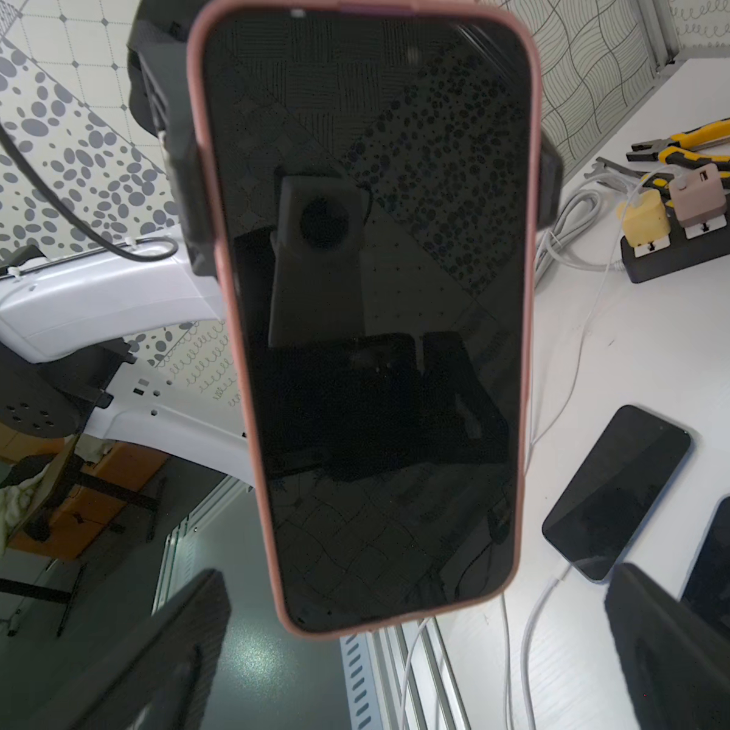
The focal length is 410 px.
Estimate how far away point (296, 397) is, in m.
0.102
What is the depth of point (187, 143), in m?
0.081
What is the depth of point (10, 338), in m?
0.302
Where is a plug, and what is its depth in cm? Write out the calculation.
Position in the image: (696, 191)
Edge pixels: (689, 173), (710, 230)
Size in pixels = √((710 - 689)² + (230 - 173)²) = 61 px
Real size ≈ 6.2 cm
Distance from the camera = focal length × real size / size in pixels = 410 × 6.2 / 61 = 41.7 cm
